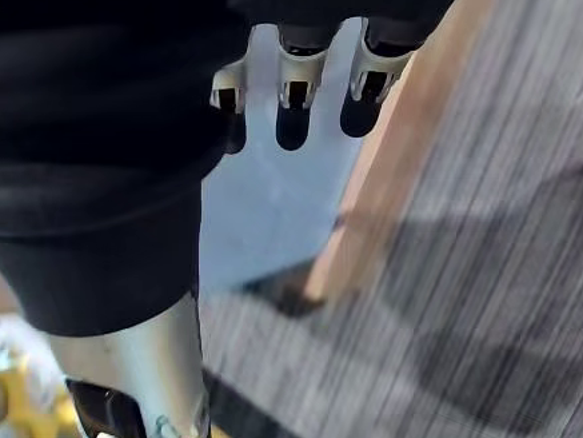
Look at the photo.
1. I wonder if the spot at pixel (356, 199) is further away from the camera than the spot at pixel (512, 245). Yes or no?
no
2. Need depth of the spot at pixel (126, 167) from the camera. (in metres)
0.048
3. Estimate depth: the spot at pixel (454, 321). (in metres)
0.604
